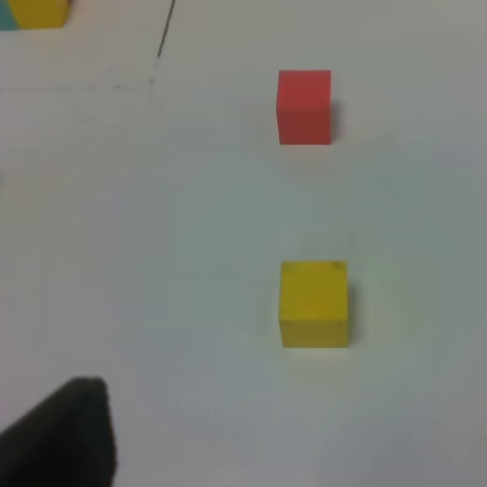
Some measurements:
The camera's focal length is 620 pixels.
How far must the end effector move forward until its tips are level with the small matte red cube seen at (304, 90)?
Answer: about 365 mm
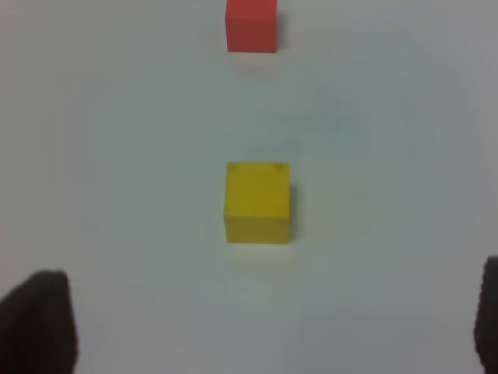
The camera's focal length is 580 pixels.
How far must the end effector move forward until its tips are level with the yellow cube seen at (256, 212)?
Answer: about 207 mm
